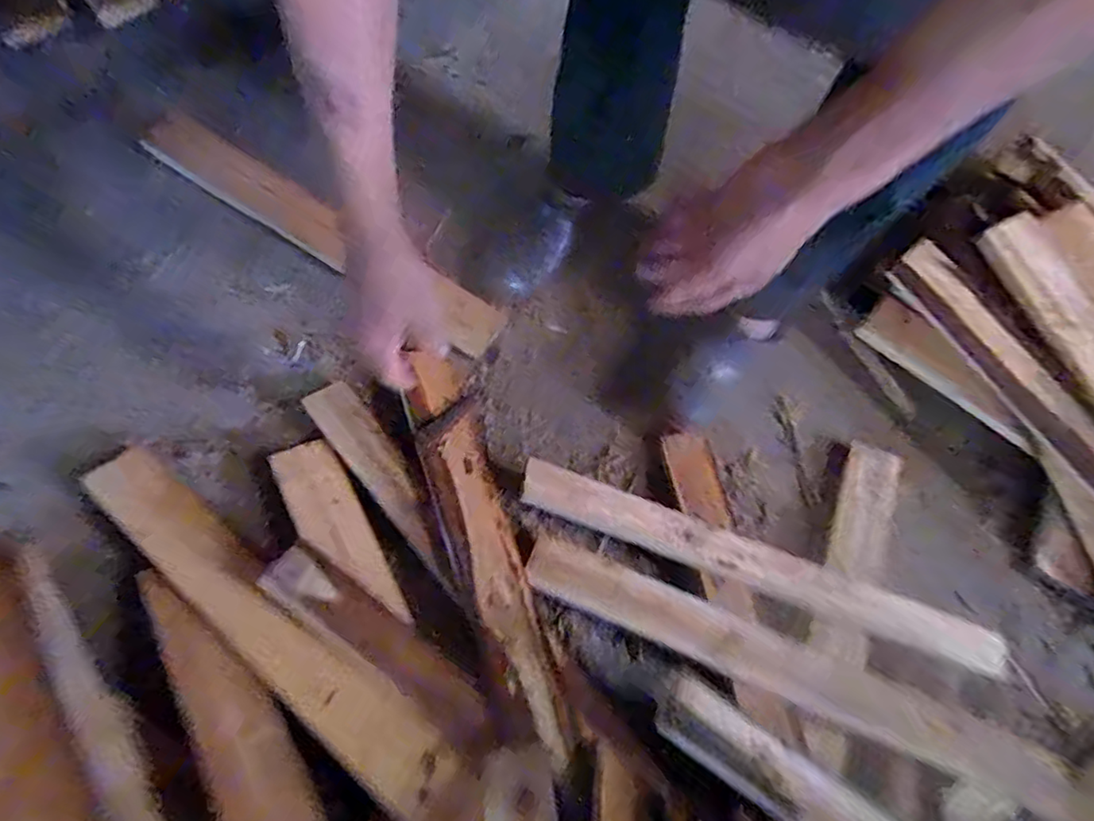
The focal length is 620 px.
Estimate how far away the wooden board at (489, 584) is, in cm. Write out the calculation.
Endpoints: (436, 357), (554, 763)
Actual size: about 39.9 cm
Size in pixels = sqrt((554 - 436)^2 + (763 - 357)^2) = 423 px
Distance from the camera = focal length * actual size / size in pixels = 620 * 39.9 / 423 = 58.5 cm
